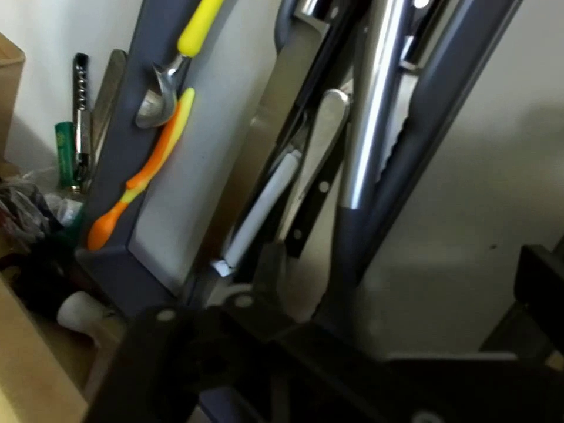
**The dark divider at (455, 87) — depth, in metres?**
0.237 m

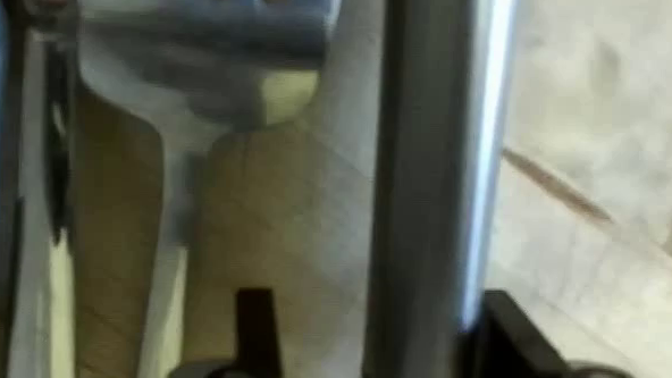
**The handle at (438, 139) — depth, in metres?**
0.144 m

